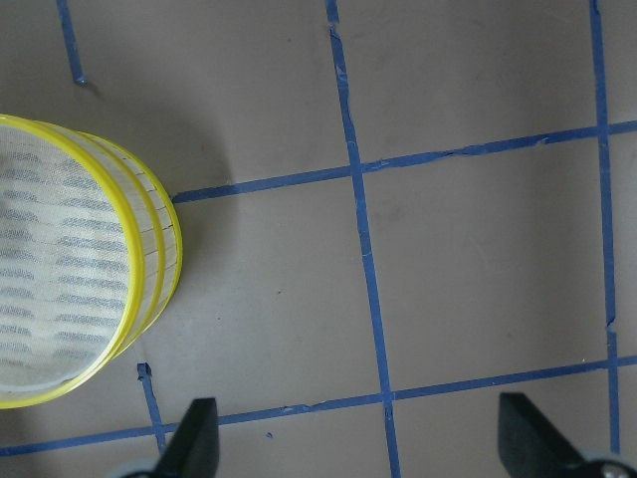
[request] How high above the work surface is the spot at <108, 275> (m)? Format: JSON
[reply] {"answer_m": 0.084}
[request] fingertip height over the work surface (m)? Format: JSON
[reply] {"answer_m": 0.302}
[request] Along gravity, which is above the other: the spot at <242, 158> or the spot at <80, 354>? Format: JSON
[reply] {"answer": "spot at <80, 354>"}
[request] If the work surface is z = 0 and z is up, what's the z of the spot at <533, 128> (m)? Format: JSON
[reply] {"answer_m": 0.000}
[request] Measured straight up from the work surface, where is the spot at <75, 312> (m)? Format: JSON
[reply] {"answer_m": 0.086}
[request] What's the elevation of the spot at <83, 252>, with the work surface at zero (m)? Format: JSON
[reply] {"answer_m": 0.083}
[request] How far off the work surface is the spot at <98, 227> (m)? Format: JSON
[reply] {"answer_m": 0.082}
